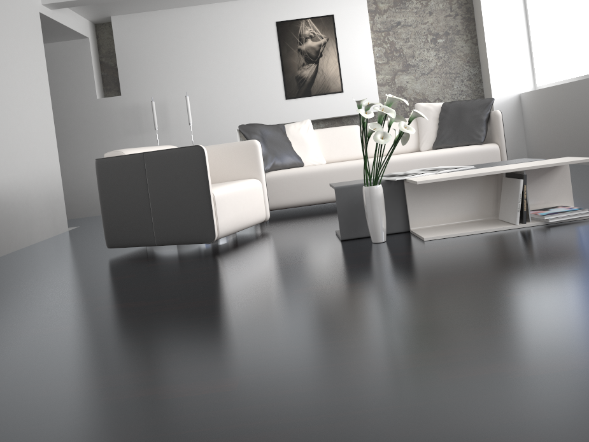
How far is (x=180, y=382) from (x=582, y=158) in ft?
8.05

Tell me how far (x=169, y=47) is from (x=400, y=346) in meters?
6.22

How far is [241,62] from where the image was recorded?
697 centimetres

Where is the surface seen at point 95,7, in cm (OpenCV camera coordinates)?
(-236, -252, 641)

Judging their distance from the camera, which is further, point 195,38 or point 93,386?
point 195,38

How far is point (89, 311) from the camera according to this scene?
2428 millimetres

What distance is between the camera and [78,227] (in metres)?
6.10

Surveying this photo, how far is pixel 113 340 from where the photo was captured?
1.99 metres

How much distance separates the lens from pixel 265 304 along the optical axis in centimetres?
217

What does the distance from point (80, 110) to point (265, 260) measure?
5067 mm

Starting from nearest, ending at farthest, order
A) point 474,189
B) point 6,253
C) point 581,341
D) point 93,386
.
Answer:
point 581,341 → point 93,386 → point 474,189 → point 6,253

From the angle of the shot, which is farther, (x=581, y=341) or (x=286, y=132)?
(x=286, y=132)

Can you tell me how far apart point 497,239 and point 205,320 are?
152 cm

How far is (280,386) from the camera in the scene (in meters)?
1.44

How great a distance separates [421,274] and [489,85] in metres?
5.51

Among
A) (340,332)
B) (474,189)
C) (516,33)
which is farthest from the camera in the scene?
(516,33)

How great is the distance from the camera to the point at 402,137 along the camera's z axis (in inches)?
120

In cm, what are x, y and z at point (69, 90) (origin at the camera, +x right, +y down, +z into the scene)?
(-287, -166, 701)

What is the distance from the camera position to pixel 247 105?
704 centimetres

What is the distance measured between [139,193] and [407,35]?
4.90 meters

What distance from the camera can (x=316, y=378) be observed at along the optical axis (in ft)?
4.78

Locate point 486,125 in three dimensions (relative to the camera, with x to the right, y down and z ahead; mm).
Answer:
(1676, -829, 4831)

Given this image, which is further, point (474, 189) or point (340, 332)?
point (474, 189)
